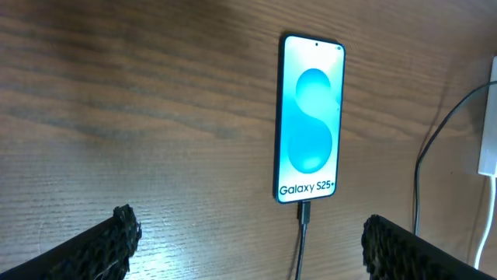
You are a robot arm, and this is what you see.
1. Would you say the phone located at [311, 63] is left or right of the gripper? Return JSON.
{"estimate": "right"}
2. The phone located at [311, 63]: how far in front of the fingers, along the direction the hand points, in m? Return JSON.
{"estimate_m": 0.176}
